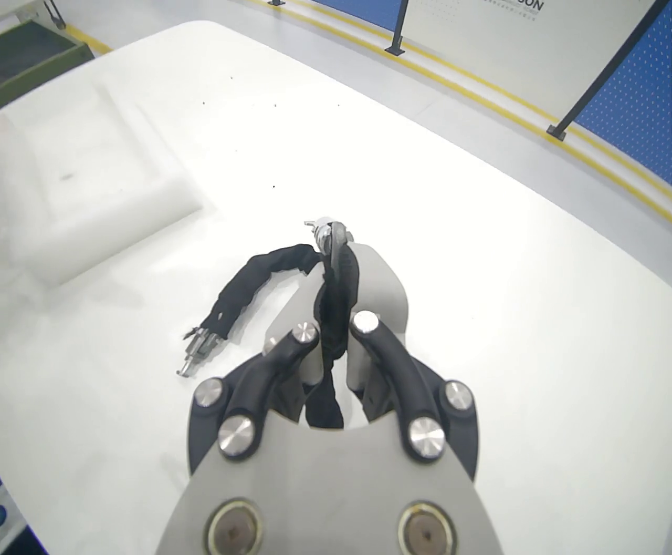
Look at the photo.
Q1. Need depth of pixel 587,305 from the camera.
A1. roughly 26.2 centimetres

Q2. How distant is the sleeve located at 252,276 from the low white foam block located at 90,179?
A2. roughly 22.6 centimetres

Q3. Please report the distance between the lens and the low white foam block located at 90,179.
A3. roughly 26.3 centimetres

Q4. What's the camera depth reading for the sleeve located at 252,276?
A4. roughly 23.3 centimetres

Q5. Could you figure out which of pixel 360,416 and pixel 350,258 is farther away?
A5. pixel 360,416

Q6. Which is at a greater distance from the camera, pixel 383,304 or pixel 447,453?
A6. pixel 383,304

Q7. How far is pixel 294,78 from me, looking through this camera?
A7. roughly 40.9 centimetres

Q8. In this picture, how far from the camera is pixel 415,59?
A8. roughly 205.8 centimetres

